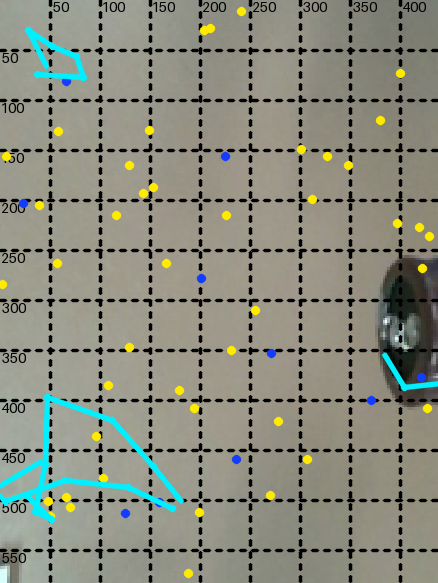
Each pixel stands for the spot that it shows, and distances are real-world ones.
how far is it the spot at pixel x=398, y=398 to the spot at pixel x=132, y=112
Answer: Approximately 20.1 centimetres
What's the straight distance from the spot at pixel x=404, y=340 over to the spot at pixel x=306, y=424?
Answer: Approximately 19.3 centimetres
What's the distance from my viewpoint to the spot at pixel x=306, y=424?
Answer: Approximately 33.4 centimetres
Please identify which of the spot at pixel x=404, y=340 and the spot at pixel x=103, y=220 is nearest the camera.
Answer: The spot at pixel x=404, y=340
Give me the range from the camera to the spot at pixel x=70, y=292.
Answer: Approximately 30.9 centimetres
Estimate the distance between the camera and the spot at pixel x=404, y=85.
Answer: Approximately 32.9 centimetres
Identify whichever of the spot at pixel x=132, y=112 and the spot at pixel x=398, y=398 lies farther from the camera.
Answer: The spot at pixel x=132, y=112
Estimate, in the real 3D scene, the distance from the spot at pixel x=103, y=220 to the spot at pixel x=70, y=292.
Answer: Approximately 3.4 centimetres
